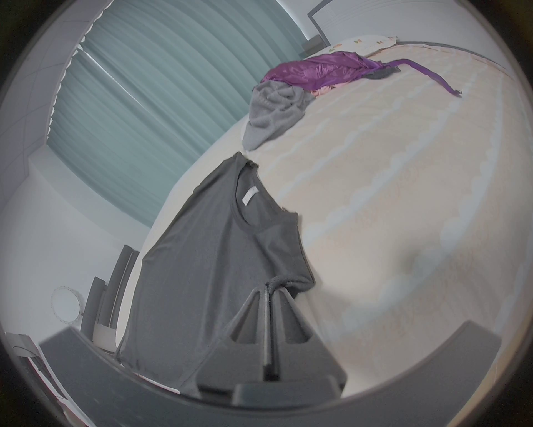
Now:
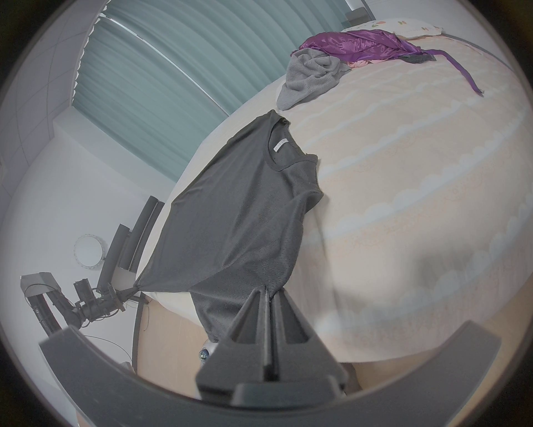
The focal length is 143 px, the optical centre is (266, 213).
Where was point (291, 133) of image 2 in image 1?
[261, 179]
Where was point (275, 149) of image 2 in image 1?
[244, 201]
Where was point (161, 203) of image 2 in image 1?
[136, 253]
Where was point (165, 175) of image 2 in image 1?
[139, 221]
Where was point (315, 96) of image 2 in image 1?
[282, 131]
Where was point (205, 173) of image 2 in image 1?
[173, 228]
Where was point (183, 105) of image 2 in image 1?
[152, 150]
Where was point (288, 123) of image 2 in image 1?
[256, 166]
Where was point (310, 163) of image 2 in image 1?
[290, 226]
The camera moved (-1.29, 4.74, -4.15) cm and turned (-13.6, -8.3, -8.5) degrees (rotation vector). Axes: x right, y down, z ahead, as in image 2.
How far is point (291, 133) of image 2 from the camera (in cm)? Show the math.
Same point in image 1: (261, 179)
Lens distortion: too large to triangulate
Depth by eye ≈ 26.0 cm
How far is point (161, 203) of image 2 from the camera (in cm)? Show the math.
Same point in image 1: (136, 253)
Lens distortion: too large to triangulate
Depth by eye ≈ 202.3 cm
